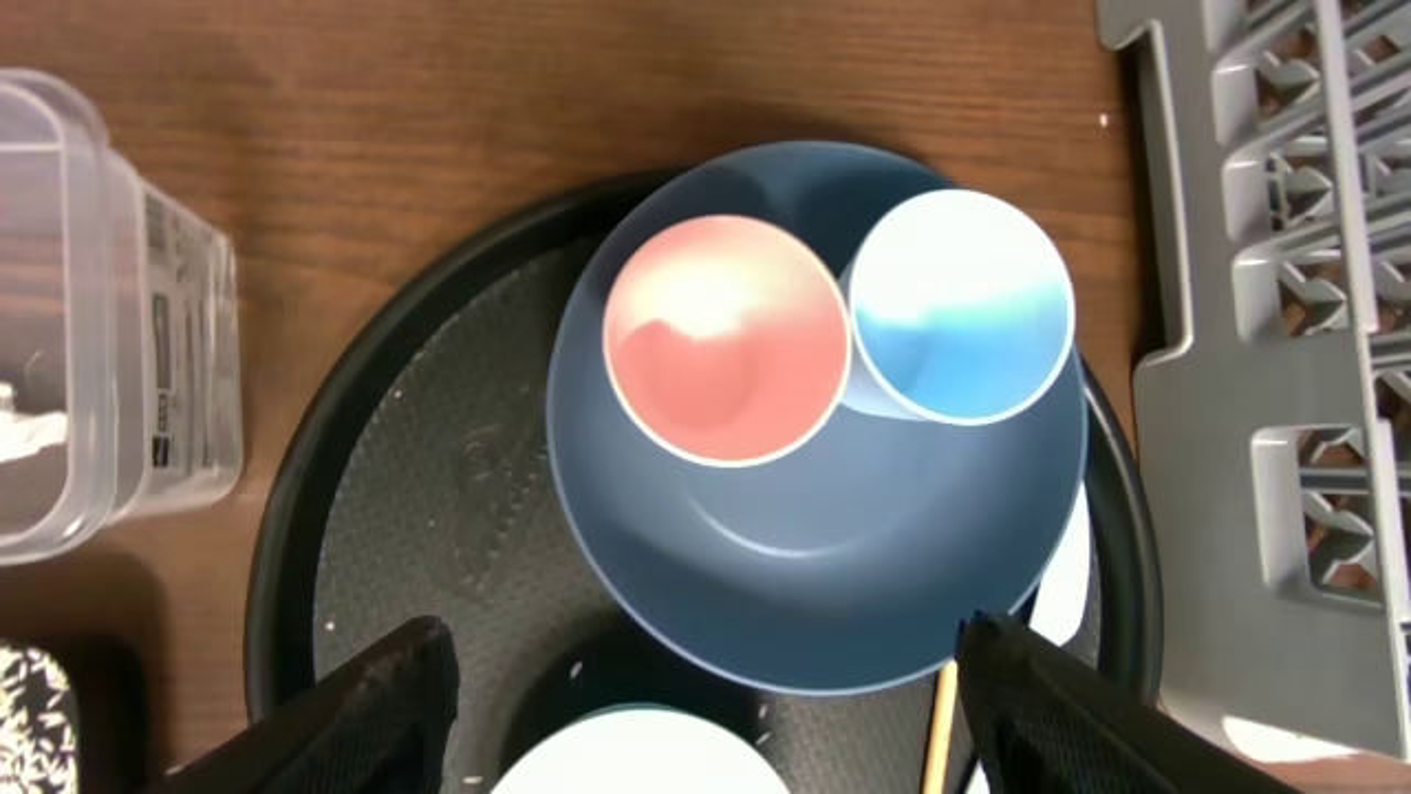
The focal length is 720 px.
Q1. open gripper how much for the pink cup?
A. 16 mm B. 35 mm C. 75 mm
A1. C

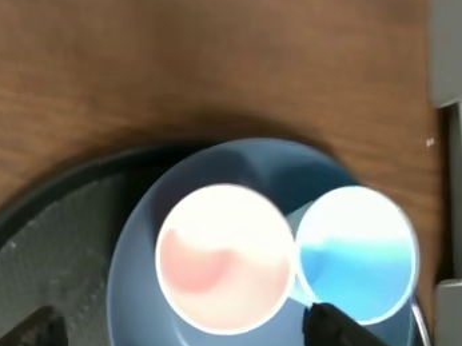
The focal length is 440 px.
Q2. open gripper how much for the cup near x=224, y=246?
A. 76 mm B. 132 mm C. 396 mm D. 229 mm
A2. A

